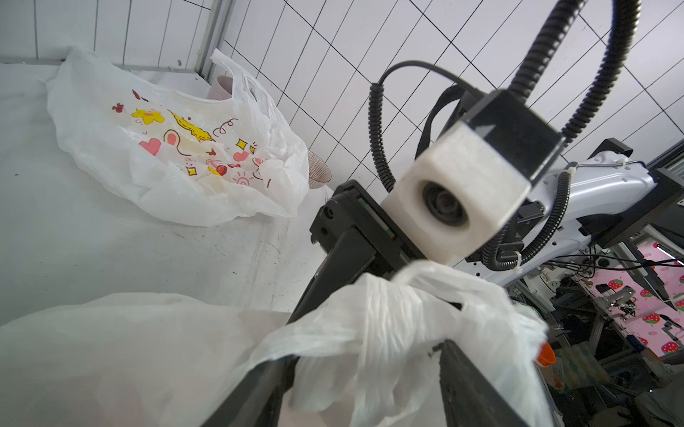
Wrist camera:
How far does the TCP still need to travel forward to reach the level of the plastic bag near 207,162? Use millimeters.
328

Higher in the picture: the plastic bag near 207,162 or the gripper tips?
the plastic bag near 207,162

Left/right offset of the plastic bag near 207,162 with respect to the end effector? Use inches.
9.5 left

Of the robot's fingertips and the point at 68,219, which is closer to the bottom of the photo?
the robot's fingertips

